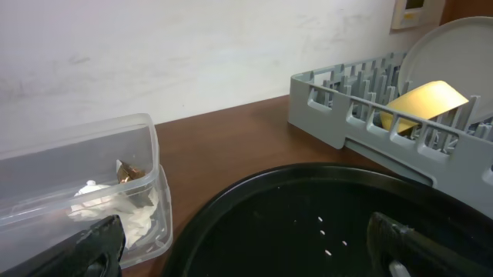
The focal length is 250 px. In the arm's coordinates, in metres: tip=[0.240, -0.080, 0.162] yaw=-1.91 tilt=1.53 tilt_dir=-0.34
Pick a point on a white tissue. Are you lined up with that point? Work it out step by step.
White tissue: pixel (105, 206)
Where the gripper would land if lowered straight down: below the image
Offset right in the image: about -0.139 m
Offset up in the image: about 0.109 m
Image right, in the arm's axes = (cos(yaw), sin(yaw)) = (cos(-1.91), sin(-1.91)) = (-0.333, -0.943)
Image up, in the arm's axes = (-sin(yaw), cos(yaw)) = (0.943, -0.333)
Move = offset right * image right + offset up * image up = -0.139 * (-0.333, -0.943) + 0.109 * (0.943, -0.333) = (0.149, 0.095) m
Target = tip + move = (0.240, -0.080) + (0.149, 0.095) = (0.389, 0.015) m
Length of the move = sqrt(0.149^2 + 0.095^2) = 0.177 m
Lined up (within 0.02 m)? 0.177 >= 0.02, so no
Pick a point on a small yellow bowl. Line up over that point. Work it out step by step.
Small yellow bowl: pixel (434, 98)
Where the gripper would land if lowered straight down: below the image
Offset right in the image: about 0.266 m
Offset up in the image: about 0.273 m
Image right, in the arm's axes = (cos(yaw), sin(yaw)) = (cos(-1.91), sin(-1.91)) = (-0.333, -0.943)
Image up, in the arm's axes = (-sin(yaw), cos(yaw)) = (0.943, -0.333)
Move = offset right * image right + offset up * image up = 0.266 * (-0.333, -0.943) + 0.273 * (0.943, -0.333) = (0.169, -0.342) m
Target = tip + move = (0.240, -0.080) + (0.169, -0.342) = (0.409, -0.422) m
Length of the move = sqrt(0.169^2 + (-0.342)^2) = 0.381 m
Already lined up (within 0.02 m)? 0.381 >= 0.02, so no
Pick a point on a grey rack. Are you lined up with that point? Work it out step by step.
Grey rack: pixel (457, 165)
Where the gripper would land if lowered straight down: below the image
Offset right in the image: about 0.246 m
Offset up in the image: about 0.178 m
Image right, in the arm's axes = (cos(yaw), sin(yaw)) = (cos(-1.91), sin(-1.91)) = (-0.333, -0.943)
Image up, in the arm's axes = (-sin(yaw), cos(yaw)) = (0.943, -0.333)
Move = offset right * image right + offset up * image up = 0.246 * (-0.333, -0.943) + 0.178 * (0.943, -0.333) = (0.086, -0.291) m
Target = tip + move = (0.240, -0.080) + (0.086, -0.291) = (0.326, -0.371) m
Length of the move = sqrt(0.086^2 + (-0.291)^2) = 0.303 m
Lined up (within 0.02 m)? 0.303 >= 0.02, so no
